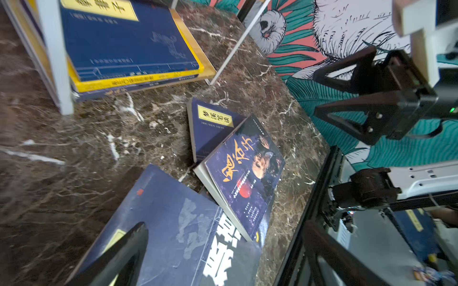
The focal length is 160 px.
Q: If the wrist camera were aimed at the dark book at (239, 173), which way should it pan to aim at the yellow book at (81, 86), right or left?
A: left
Q: Towing the dark book at (239, 173) and the yellow book at (81, 86) away from the lens together, is the dark book at (239, 173) the trailing one?
A: no
Q: If the camera fired its flash, would the navy book at (213, 121) catch more of that light than the yellow book at (81, 86)?
A: no
Q: Cutting the photo along a vertical line between the yellow book at (81, 86) and the navy book at (213, 121), which half, left or right, would the yellow book at (81, 86) end up in?
A: left
Q: In Hebrew reading order, which of the dark book at (239, 173) or the blue book at (123, 37) would be read first?
A: the dark book
